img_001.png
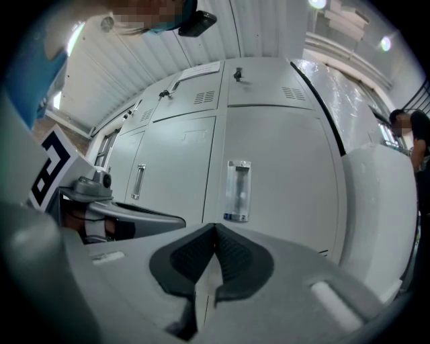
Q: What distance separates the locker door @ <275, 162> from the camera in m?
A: 0.191 metres
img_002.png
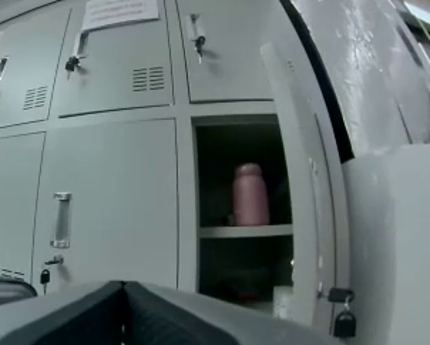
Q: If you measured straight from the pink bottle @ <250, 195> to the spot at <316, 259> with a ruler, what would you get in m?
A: 0.282 metres
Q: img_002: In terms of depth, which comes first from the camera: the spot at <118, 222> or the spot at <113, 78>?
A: The spot at <118, 222>
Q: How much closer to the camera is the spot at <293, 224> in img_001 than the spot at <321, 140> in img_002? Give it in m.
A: 0.305 metres
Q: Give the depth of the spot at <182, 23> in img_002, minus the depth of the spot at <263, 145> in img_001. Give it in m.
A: 0.284 metres
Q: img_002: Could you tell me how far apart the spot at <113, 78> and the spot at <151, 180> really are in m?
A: 0.256 metres
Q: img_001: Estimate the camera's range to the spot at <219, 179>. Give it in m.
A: 0.211 metres
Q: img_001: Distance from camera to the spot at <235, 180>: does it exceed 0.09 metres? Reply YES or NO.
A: YES
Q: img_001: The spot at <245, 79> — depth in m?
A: 0.285 metres
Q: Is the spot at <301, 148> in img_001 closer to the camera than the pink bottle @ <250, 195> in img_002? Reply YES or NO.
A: YES
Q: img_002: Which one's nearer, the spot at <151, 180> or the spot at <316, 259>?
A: The spot at <316, 259>
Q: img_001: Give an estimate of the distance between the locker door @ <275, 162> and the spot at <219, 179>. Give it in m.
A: 0.120 metres
